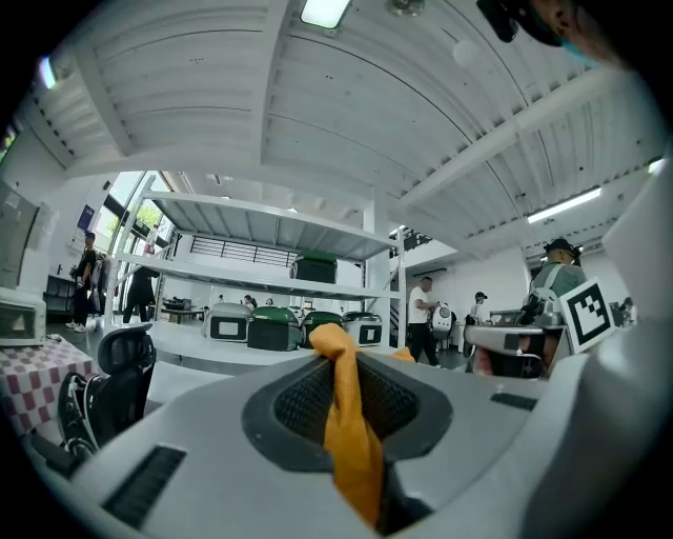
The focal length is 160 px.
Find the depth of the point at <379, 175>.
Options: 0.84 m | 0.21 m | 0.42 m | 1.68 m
1.68 m
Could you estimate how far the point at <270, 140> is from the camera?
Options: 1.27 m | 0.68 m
1.27 m
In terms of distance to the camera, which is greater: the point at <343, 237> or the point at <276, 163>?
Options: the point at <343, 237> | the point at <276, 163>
the point at <276, 163>
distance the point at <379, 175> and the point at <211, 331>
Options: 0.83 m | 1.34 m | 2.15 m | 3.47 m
2.15 m
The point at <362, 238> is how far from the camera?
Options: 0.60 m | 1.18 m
1.18 m
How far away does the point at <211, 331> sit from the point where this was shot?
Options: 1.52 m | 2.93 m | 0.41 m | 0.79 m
0.79 m
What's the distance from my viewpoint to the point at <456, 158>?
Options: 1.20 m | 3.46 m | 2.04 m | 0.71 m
1.20 m
